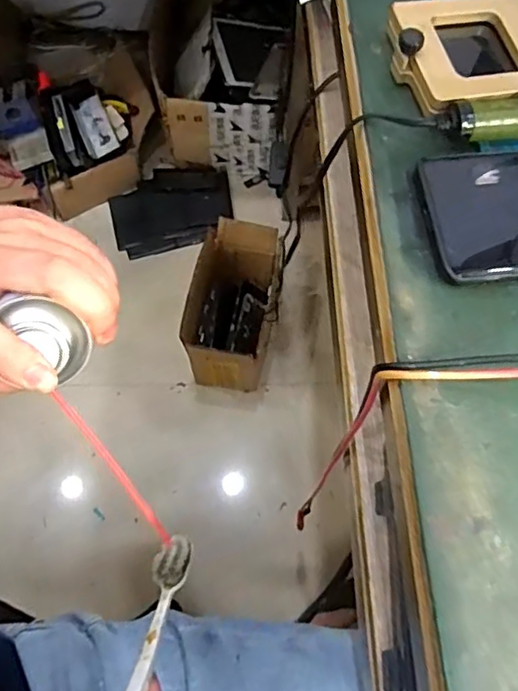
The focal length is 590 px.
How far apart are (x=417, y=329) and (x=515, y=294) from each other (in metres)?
0.06

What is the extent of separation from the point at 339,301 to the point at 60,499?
73.1 cm

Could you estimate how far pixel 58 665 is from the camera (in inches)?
17.74

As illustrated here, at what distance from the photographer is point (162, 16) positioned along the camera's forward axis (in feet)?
3.86

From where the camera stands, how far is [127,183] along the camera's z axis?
3.909 ft

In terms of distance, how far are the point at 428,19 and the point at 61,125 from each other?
92.6cm

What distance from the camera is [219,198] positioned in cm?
118.8

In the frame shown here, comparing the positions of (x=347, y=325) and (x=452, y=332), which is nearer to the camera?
(x=452, y=332)

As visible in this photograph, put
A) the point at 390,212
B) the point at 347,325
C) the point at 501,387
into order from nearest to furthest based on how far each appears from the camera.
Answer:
the point at 501,387, the point at 390,212, the point at 347,325

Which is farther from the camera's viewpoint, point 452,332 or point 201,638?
point 201,638

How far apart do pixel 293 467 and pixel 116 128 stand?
73.8cm

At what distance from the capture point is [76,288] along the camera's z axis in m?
0.29

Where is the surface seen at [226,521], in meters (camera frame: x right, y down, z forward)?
(-0.048, 0.277, 0.997)

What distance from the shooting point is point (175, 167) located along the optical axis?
47.74 inches

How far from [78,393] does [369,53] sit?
83.7 centimetres

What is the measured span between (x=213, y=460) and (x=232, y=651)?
56.9cm

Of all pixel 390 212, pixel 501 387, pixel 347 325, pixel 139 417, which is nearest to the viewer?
pixel 501 387

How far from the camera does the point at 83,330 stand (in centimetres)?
30.4

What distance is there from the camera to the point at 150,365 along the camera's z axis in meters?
1.07

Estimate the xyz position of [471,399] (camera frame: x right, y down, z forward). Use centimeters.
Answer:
(9.5, 2.2, 25.9)

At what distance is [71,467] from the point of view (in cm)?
102.7

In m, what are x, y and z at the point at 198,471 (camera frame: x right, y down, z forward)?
(-0.097, 0.200, 1.017)
